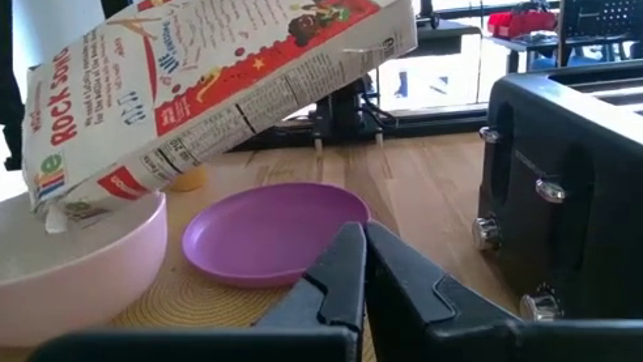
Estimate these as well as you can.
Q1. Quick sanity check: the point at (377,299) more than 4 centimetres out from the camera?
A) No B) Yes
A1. B

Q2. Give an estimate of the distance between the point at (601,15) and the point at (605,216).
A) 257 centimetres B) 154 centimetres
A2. A

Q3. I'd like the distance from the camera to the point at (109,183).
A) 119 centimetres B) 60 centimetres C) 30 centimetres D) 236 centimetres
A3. C

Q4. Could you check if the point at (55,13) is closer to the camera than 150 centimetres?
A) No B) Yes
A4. A

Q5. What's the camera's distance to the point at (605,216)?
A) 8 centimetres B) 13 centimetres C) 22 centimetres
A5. C

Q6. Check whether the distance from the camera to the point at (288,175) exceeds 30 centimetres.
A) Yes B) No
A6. A

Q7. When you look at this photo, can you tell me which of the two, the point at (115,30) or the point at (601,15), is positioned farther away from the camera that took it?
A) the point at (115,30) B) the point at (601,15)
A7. B

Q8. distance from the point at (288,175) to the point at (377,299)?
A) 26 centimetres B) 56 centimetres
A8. B

